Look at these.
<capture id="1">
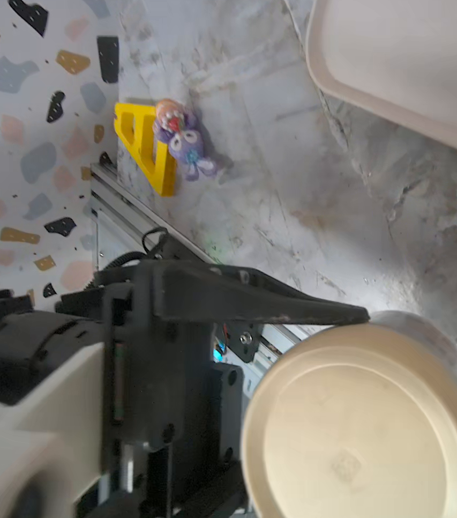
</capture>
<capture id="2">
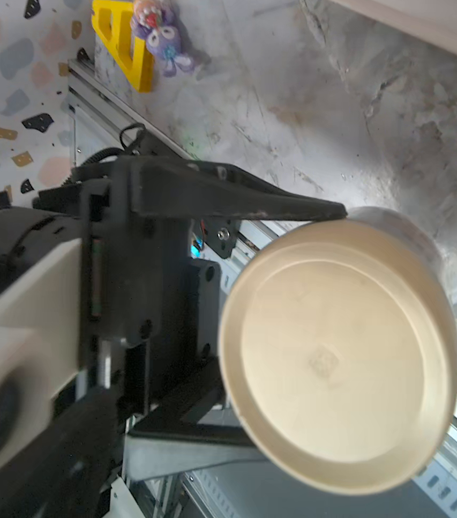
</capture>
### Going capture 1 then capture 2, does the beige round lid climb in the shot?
Yes.

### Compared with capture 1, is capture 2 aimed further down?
Yes.

